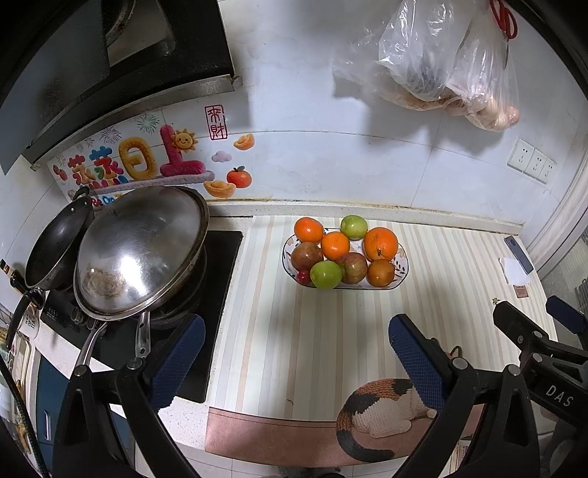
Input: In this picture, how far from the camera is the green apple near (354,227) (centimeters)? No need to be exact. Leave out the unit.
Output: 47
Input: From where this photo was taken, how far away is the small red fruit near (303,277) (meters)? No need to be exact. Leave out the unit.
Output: 0.42
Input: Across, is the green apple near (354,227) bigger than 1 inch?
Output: Yes
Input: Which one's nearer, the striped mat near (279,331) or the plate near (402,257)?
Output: striped mat
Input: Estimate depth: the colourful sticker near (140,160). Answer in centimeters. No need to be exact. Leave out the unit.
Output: 46
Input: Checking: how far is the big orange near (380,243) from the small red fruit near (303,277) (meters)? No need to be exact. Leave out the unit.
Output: 0.17
